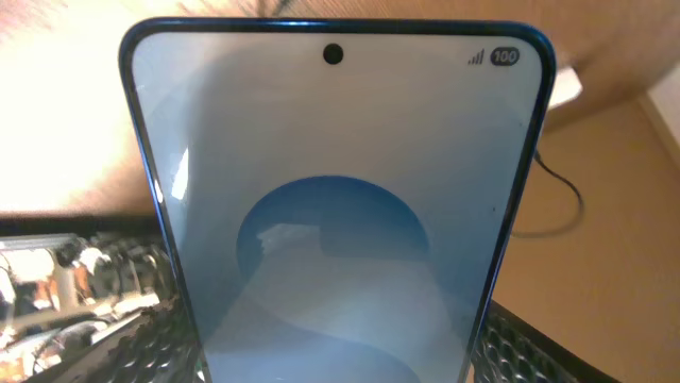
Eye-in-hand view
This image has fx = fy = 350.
What translation, sideways and vertical only, points the jaws at the phone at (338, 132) (mm)?
Right: 1 mm, up: 54 mm
Compute the depth of the phone in camera coordinates. (in mm)
Around 63 mm
